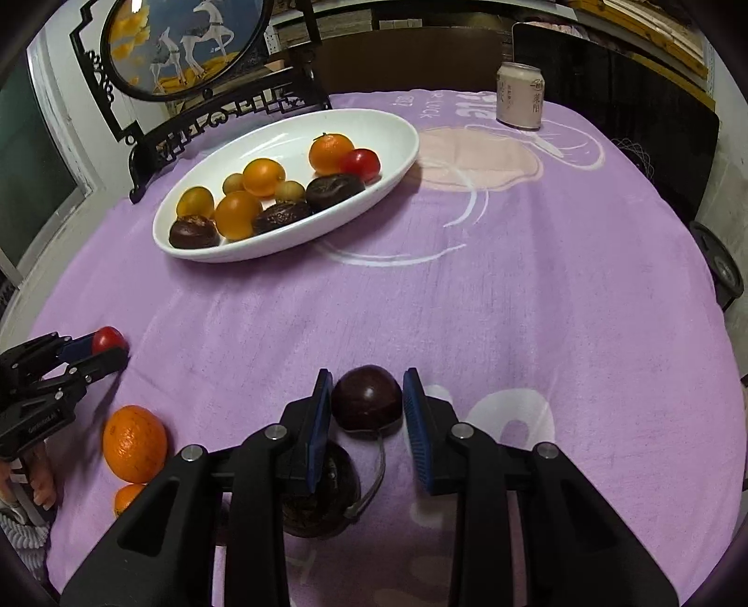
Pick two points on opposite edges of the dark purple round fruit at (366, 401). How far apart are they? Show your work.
Physical span ≈ 2.8 cm
Edge pixels: (366, 364), (366, 433)
Span in the image = 433 - 364 = 69 px
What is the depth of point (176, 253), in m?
0.162
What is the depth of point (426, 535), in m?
0.086
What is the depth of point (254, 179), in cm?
21.3
